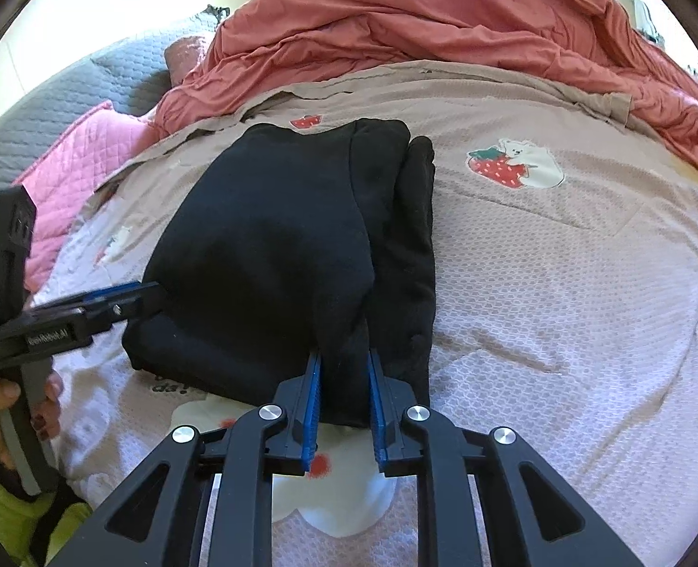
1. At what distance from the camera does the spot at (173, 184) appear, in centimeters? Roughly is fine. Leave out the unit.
39
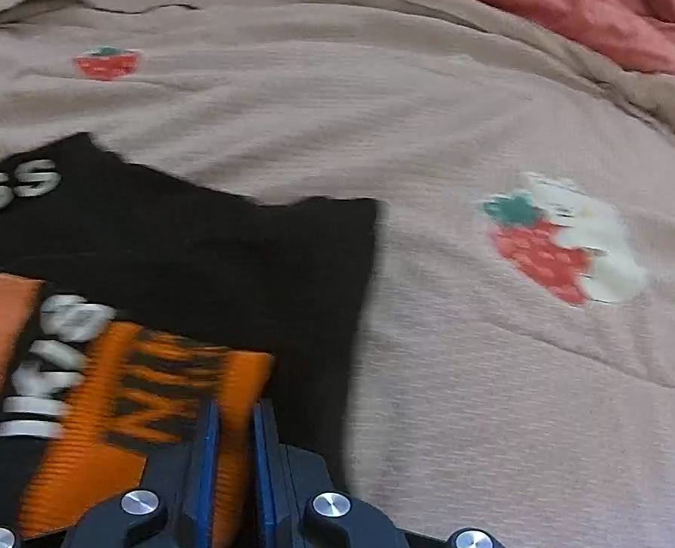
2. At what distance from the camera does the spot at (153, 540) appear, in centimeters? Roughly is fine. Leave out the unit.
6
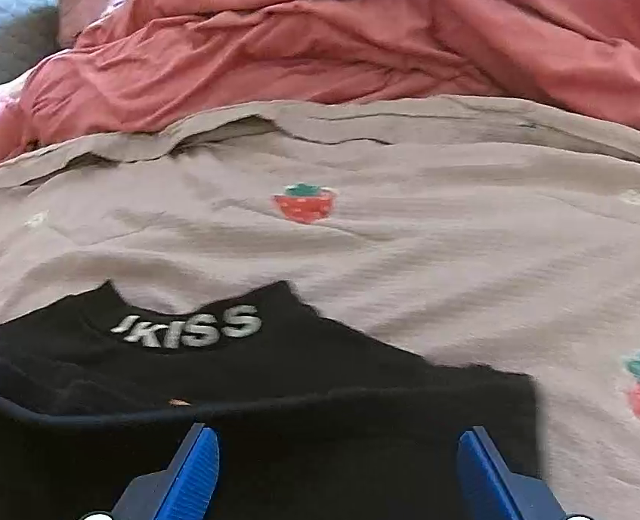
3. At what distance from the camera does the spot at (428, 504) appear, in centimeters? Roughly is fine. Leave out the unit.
15
